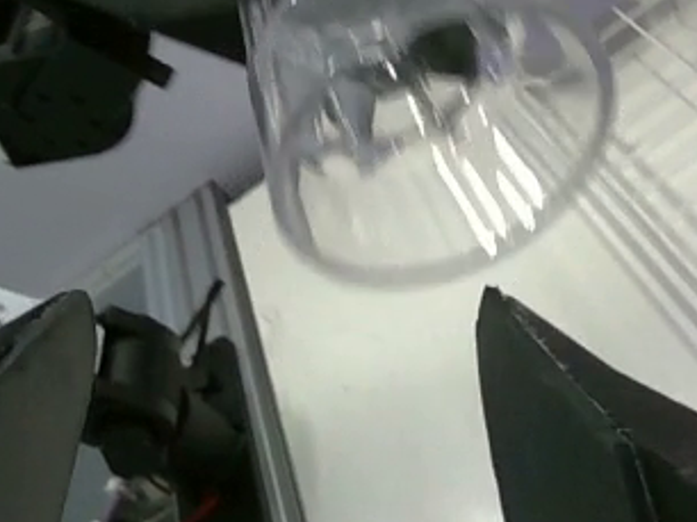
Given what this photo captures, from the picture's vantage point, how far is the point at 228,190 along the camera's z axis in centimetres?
86.8

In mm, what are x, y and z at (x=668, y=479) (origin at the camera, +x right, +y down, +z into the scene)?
(26, 18, 76)

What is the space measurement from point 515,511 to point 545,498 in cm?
1.7

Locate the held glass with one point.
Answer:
[422, 74]

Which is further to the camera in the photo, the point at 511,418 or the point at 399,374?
the point at 399,374

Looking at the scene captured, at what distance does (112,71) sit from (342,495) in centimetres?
34.7

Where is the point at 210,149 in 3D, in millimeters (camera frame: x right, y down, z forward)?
(-131, -106, 837)

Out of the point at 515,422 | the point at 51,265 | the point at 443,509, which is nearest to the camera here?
the point at 515,422

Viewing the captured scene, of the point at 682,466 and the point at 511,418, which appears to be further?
the point at 511,418

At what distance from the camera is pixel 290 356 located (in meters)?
0.682

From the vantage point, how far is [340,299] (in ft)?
2.244

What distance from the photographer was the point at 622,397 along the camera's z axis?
0.324 feet

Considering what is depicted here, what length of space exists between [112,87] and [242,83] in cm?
46.0

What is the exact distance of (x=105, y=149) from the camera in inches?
14.48

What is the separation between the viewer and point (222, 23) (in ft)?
0.799

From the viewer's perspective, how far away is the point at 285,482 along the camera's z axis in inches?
24.17

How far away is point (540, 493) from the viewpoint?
0.111m

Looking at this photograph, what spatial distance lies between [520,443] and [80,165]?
750 mm
